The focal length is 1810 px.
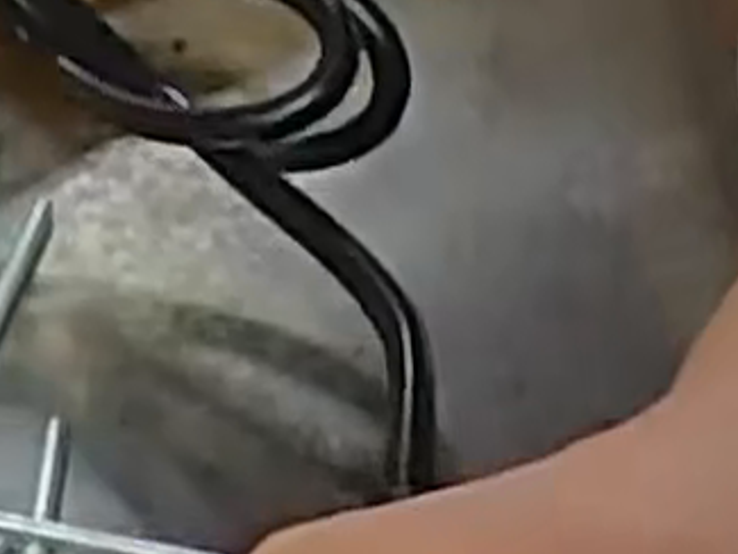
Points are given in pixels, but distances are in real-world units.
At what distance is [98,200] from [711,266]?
0.355 ft

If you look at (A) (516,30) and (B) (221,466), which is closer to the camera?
(B) (221,466)

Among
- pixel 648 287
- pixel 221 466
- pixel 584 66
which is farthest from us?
pixel 584 66

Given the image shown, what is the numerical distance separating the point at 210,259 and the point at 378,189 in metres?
0.037

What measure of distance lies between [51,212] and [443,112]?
7.9 centimetres

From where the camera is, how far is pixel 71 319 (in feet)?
0.973

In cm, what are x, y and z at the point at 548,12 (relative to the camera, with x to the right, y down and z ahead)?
(3.8, -5.6, 38.4)

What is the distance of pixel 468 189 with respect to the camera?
0.331 metres

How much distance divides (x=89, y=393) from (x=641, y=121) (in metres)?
0.128

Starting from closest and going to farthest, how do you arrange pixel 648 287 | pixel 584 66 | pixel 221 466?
1. pixel 221 466
2. pixel 648 287
3. pixel 584 66

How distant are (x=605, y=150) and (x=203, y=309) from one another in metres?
0.087

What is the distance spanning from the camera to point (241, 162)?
274 mm

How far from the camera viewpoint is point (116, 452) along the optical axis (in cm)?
27.4

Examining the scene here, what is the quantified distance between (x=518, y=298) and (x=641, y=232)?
29mm

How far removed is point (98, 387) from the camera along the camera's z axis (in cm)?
28.4

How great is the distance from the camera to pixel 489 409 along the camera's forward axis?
28.8 centimetres

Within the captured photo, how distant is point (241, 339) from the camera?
297mm

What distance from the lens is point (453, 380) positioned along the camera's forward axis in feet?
0.950

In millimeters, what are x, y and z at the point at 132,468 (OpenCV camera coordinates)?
(-35, 29, 274)

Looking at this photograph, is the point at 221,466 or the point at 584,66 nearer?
the point at 221,466

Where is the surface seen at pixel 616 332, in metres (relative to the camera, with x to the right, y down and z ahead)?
(0.041, 0.009, 0.302)

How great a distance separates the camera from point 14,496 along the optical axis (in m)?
0.268
